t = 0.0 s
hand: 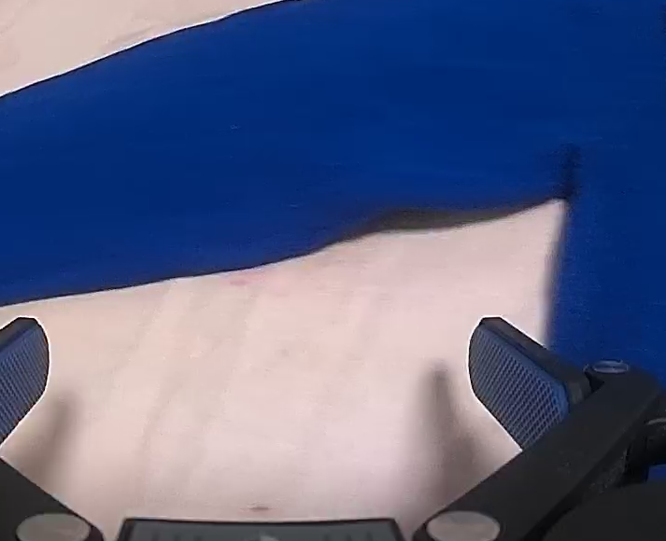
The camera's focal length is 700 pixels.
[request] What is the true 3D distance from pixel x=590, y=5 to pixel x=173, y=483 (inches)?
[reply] 7.7 inches
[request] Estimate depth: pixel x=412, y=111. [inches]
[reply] 7.7 inches
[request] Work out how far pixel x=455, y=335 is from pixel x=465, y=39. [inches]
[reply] 3.7 inches
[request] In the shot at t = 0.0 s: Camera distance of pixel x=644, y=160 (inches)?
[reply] 7.0 inches
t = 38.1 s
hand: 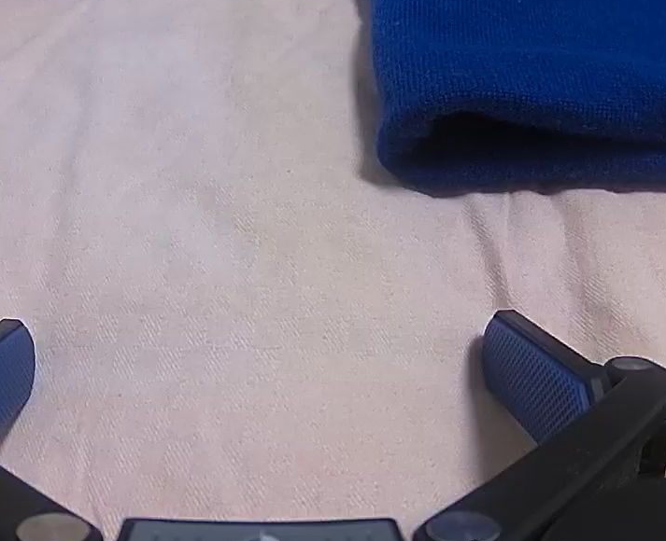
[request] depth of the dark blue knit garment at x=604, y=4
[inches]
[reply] 7.9 inches
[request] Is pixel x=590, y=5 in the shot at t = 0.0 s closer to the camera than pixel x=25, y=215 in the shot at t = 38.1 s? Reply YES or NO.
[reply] NO
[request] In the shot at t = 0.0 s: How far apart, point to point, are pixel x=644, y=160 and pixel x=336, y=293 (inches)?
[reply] 3.6 inches
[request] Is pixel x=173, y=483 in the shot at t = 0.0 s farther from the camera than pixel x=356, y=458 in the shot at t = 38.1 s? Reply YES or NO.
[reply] YES
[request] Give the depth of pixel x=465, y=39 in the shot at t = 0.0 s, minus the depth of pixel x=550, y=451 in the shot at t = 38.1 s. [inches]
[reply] 5.1 inches
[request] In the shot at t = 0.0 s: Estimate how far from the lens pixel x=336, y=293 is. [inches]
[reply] 7.3 inches
